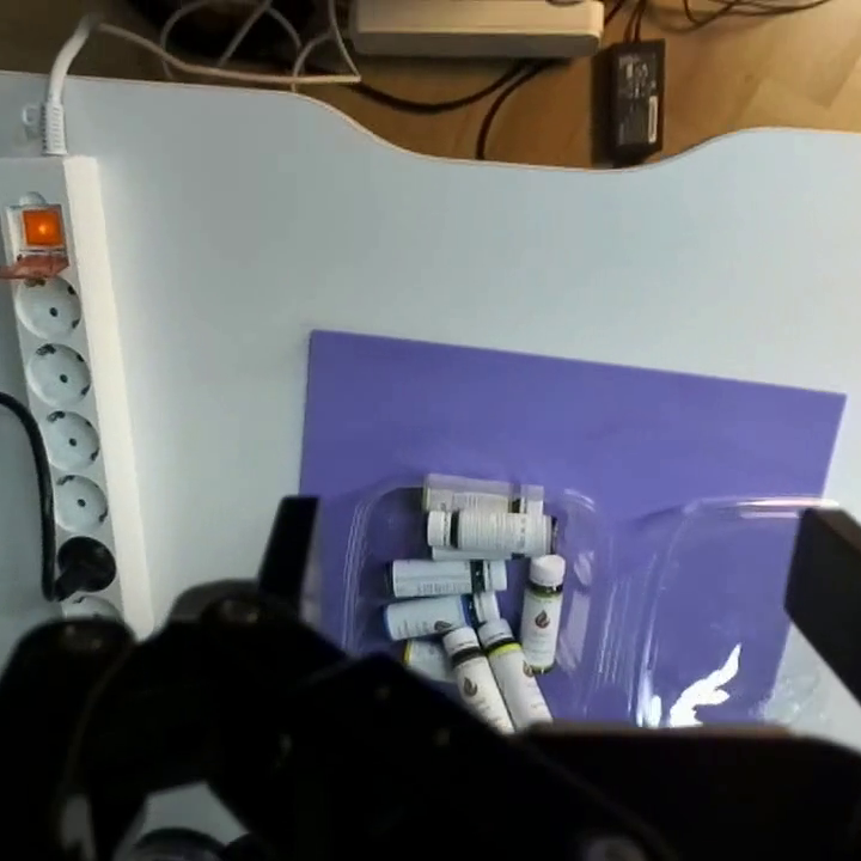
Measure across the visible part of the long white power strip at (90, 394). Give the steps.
Actual span ~ 5.9 cm
Endpoints: (28, 403), (126, 389)
Span in pixels = sqrt((126 - 28)**2 + (403 - 389)**2) = 99 px
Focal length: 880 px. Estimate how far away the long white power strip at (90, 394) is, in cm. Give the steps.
Distance from the camera = focal length * actual span / span in pixels = 880 * 5.9 / 99 = 52.4 cm
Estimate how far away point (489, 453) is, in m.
0.558
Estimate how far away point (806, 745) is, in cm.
9.4
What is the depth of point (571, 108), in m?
1.185
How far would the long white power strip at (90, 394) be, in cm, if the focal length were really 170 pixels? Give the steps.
Distance from the camera = focal length * actual span / span in pixels = 170 * 5.9 / 99 = 10.1 cm
